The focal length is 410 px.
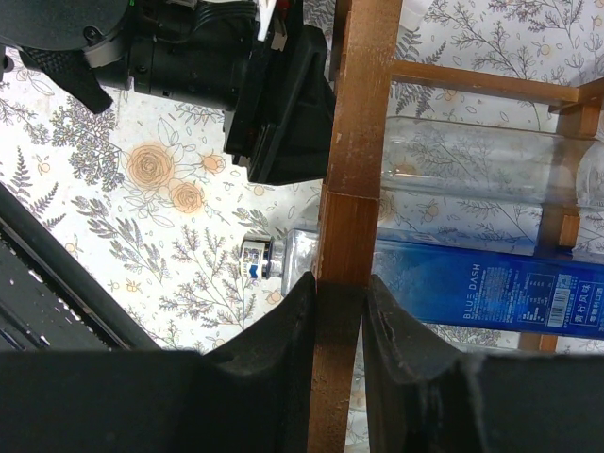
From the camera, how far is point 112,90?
14.56 inches

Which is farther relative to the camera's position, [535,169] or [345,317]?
[535,169]

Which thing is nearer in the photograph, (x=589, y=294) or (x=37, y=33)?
(x=37, y=33)

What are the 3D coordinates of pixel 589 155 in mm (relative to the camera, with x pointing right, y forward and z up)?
(224, 295, 56)

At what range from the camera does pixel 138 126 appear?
372 mm

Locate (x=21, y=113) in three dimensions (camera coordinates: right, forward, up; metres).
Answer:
(-0.240, 0.375, 0.097)

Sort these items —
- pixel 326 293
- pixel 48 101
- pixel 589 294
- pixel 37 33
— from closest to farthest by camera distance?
pixel 326 293
pixel 37 33
pixel 589 294
pixel 48 101

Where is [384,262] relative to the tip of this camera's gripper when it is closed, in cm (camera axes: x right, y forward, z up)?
(4.5, 14.0, -0.6)

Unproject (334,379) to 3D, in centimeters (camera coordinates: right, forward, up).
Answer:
(1.1, 13.3, -5.1)

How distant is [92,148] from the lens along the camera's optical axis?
0.38m

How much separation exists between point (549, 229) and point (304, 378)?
33.2 centimetres

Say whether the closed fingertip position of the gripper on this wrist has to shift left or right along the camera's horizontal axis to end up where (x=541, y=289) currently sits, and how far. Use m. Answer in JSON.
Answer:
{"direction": "right", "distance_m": 0.162}

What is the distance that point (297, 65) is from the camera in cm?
21.6

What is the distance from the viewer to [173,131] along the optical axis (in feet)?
1.22

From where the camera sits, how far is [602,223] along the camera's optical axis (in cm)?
36.6

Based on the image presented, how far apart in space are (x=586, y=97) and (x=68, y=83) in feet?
1.18

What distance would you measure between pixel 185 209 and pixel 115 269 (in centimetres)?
8.5

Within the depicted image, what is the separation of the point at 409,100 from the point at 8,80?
34.6 cm

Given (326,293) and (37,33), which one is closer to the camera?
(326,293)

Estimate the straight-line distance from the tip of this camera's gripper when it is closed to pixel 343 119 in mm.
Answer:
58

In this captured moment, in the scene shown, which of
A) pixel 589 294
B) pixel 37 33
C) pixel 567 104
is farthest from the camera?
pixel 567 104

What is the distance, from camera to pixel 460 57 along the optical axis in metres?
0.35

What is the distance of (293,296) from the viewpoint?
4.57 inches

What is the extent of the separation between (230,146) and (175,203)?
0.14m

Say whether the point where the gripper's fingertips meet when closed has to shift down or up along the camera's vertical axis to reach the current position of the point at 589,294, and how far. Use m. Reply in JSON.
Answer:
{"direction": "down", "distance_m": 0.031}

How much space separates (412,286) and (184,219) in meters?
0.21

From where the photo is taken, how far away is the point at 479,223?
370mm
